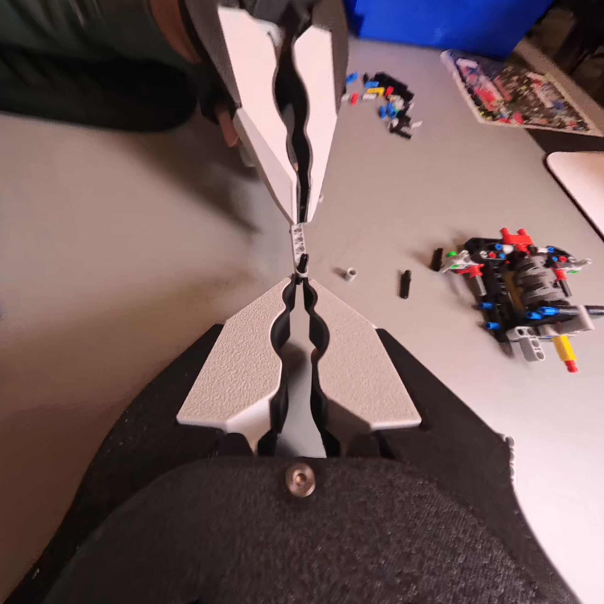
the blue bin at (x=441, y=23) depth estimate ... 359 mm.
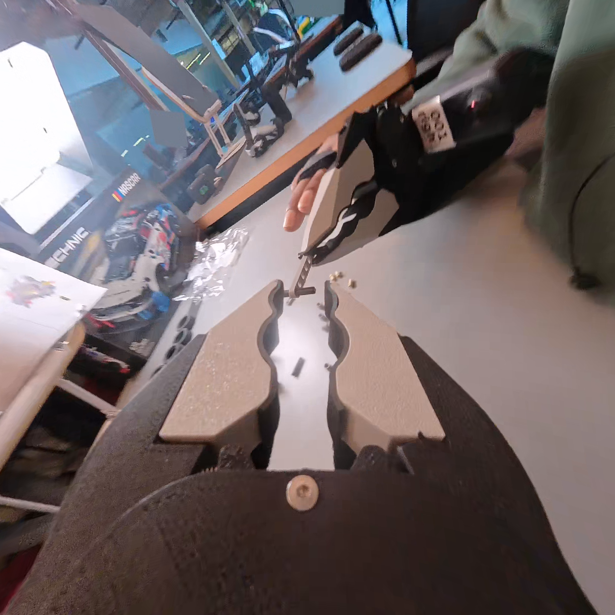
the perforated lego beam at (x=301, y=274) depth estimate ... 179 mm.
